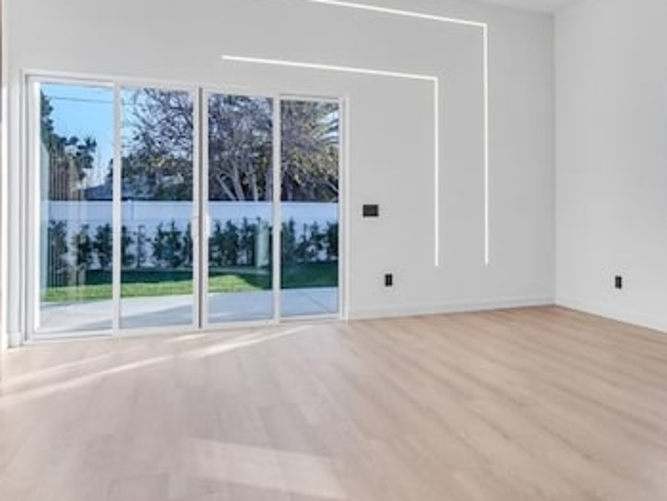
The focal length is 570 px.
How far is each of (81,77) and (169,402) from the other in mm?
3302

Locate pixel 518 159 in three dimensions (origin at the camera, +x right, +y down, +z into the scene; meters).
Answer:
(2.24, -1.09, 6.62)

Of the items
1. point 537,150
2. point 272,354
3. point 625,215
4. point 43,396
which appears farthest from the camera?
point 537,150

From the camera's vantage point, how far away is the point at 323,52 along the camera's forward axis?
5.96 m

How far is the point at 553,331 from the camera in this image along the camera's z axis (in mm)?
5292

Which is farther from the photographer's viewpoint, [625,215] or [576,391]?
[625,215]

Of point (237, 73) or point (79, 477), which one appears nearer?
point (79, 477)

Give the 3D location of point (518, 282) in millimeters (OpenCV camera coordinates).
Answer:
(2256, 380, 6674)

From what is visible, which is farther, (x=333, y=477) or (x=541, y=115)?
(x=541, y=115)

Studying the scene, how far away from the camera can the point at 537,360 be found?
430 centimetres

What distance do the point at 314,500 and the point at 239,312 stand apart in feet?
12.3

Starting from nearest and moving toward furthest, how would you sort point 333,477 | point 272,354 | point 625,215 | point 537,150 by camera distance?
1. point 333,477
2. point 272,354
3. point 625,215
4. point 537,150

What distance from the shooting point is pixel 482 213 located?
6525 millimetres

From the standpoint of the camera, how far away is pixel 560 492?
7.34ft

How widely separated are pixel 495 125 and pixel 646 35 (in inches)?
71.9

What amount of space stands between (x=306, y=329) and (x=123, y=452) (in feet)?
9.52

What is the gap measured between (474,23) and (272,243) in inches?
135

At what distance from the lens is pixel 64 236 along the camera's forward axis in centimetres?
550

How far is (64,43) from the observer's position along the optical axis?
17.5ft

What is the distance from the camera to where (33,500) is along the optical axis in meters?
2.45

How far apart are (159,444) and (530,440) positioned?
1.85m

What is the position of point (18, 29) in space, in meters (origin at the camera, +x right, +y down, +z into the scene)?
(-2.65, -1.89, 5.26)

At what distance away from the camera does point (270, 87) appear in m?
5.85
